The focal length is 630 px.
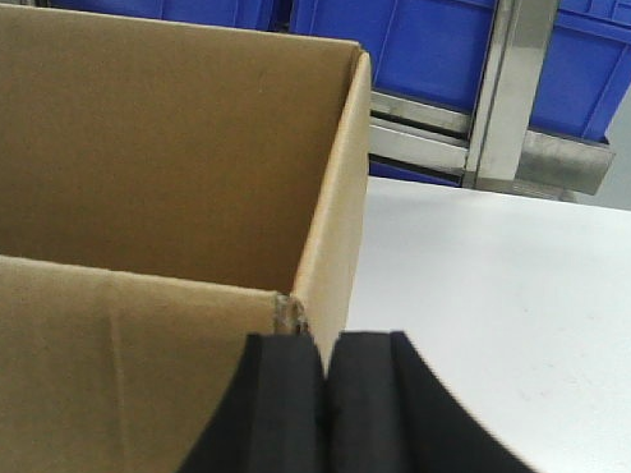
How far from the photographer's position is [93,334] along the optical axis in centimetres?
16.4

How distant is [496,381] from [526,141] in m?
0.418

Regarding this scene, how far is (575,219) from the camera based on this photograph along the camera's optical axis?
2.499 ft

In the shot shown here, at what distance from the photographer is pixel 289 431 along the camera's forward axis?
0.270ft

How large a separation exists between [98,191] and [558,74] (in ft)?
2.019

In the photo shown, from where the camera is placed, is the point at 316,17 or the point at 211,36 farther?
the point at 316,17

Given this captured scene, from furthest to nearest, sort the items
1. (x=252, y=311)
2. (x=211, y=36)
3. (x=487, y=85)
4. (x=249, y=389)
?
(x=487, y=85) > (x=211, y=36) > (x=252, y=311) > (x=249, y=389)

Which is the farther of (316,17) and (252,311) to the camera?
(316,17)

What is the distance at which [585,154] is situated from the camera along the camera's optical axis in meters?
0.847

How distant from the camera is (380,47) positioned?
81.4 centimetres

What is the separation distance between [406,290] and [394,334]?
525mm

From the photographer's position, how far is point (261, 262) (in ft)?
1.482

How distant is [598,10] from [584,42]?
0.040 meters

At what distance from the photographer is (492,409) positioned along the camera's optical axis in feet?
1.674

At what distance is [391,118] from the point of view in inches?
33.35

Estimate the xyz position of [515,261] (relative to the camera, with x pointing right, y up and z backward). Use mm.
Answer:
(215, -27, -681)

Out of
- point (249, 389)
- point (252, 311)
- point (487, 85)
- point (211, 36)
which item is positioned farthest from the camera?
point (487, 85)

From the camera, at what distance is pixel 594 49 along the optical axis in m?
0.789

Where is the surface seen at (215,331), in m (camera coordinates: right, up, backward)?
(-0.025, -0.024, -0.160)

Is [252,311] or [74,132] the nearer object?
[252,311]

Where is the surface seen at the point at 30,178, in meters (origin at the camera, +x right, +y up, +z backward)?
(-0.207, 0.042, -0.459)

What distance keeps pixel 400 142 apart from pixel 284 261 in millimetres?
439

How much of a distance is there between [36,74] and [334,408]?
0.415 meters
